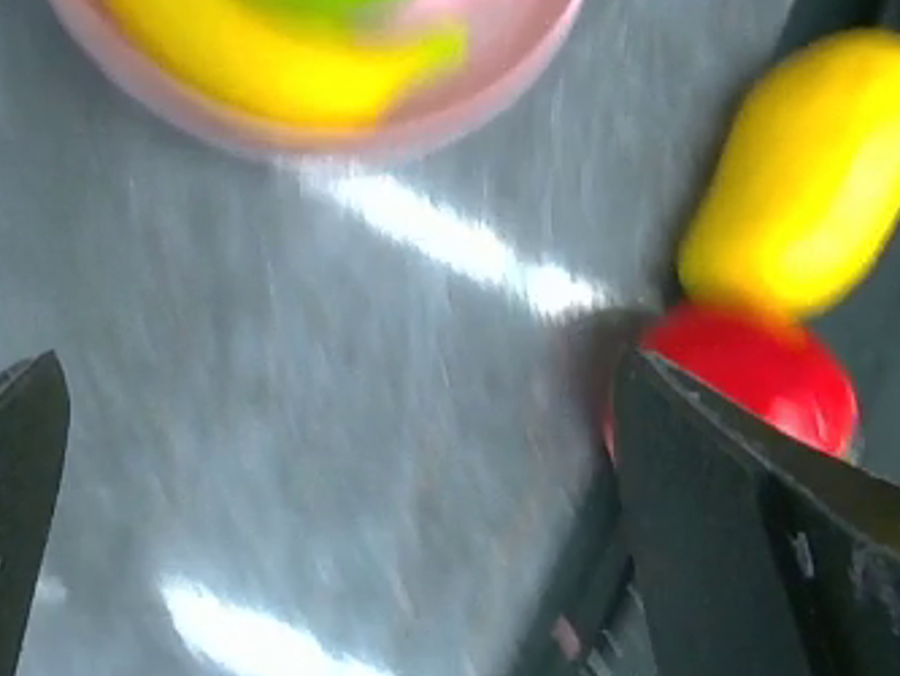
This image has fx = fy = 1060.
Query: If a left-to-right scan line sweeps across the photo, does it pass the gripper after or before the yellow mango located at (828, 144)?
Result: Before.
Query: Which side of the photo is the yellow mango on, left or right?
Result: Right.
